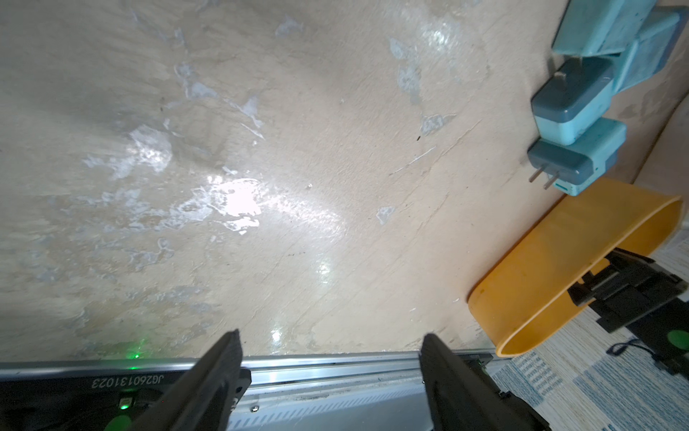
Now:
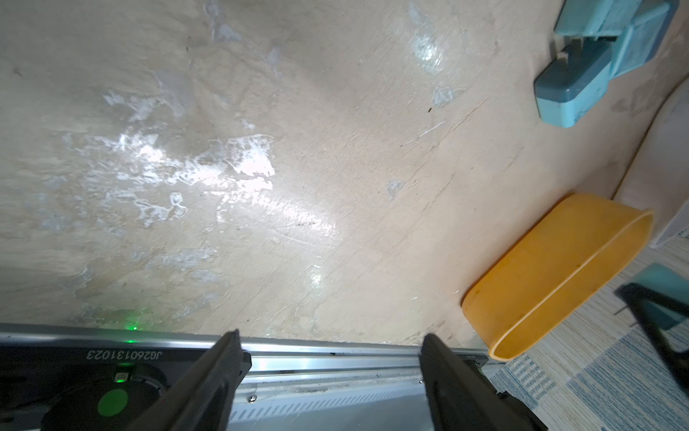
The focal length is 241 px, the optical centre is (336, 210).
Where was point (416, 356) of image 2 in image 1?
[417, 359]
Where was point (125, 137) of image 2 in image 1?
[108, 194]
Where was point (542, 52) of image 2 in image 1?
[539, 70]
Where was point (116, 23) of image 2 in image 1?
[88, 93]
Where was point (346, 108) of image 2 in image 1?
[330, 146]
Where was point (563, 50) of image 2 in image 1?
[561, 68]
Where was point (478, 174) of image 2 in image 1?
[474, 193]
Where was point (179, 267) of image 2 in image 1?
[173, 302]
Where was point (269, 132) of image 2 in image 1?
[252, 176]
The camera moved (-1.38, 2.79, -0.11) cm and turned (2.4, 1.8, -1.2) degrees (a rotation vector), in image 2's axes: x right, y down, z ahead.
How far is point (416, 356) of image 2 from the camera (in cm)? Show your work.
Match in image 1: (417, 359)
Lens distortion: small, but non-square pixels can throw off triangulation
Depth by eye ≈ 38.0 cm
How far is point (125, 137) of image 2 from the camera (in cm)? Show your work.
Match in image 1: (108, 194)
Lens distortion: small
Corrected for the turn = (108, 194) rotated by (-2.4, -1.8, 1.2) degrees = (94, 199)
Shift in y = 199 - 137 = 62 px
Pixels from centre = 199 - 210 = -11 px
Depth = (focal length * move down - pixels from centre * move ahead) / shift = (241 * 2.79 - (-11) * (-0.11)) / 62 = (672.39 - 1.21) / 62 = 671.18 / 62 = 10.8 cm
